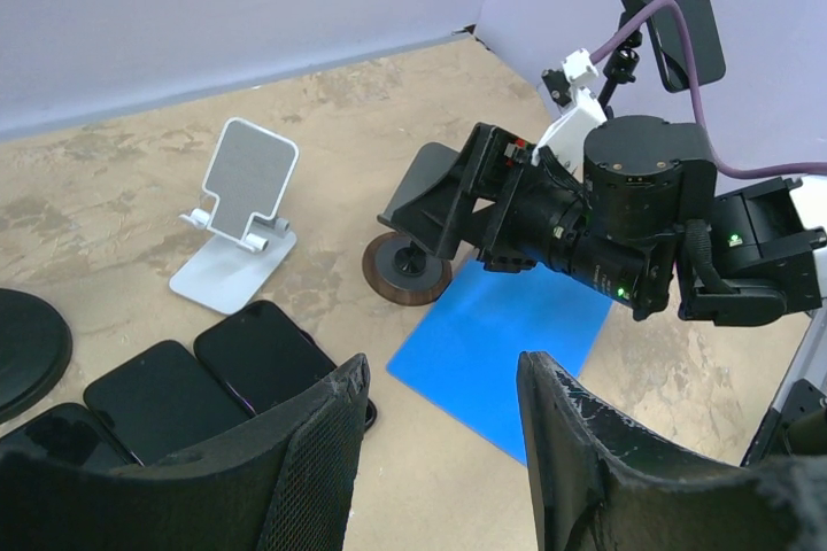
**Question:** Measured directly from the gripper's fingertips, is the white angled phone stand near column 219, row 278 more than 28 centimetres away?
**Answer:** yes

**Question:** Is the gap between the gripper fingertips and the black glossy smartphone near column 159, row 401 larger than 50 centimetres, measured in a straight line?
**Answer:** no

